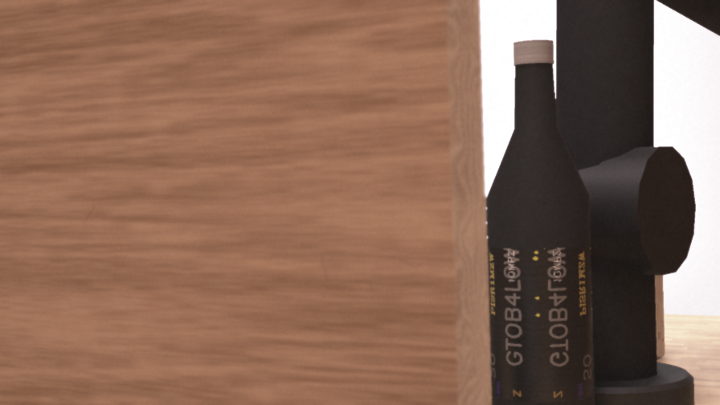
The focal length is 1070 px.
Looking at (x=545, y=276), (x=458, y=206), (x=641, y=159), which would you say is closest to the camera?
(x=458, y=206)

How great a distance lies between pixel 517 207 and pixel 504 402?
0.471 feet

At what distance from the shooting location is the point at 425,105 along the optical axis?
0.228 m

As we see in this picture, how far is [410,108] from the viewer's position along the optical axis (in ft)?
0.752

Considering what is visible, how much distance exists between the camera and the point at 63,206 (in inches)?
10.89

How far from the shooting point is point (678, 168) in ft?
2.846

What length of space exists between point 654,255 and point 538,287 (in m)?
0.129

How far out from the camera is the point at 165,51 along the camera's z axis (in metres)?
0.259

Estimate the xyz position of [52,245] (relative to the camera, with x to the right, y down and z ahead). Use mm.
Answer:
(-80, 11, 279)

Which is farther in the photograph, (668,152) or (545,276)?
(668,152)

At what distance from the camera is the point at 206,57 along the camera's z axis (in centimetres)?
25.4

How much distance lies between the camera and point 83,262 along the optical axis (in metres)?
0.274

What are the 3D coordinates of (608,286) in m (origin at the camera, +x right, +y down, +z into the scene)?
(0.199, 0.067, 0.853)

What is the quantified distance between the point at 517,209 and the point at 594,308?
0.475 ft

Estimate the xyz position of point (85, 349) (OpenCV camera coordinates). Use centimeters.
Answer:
(-7.1, 3.8, 27.5)

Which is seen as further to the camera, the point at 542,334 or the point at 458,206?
the point at 542,334

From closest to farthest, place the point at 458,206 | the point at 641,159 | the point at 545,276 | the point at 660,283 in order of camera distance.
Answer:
the point at 458,206
the point at 545,276
the point at 641,159
the point at 660,283

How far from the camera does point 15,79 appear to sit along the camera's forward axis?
283 millimetres

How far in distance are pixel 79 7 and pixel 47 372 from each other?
0.313ft

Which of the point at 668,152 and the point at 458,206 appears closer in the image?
the point at 458,206

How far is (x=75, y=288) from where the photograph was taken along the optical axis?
0.904 ft

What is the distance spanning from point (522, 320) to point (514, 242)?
0.184 ft
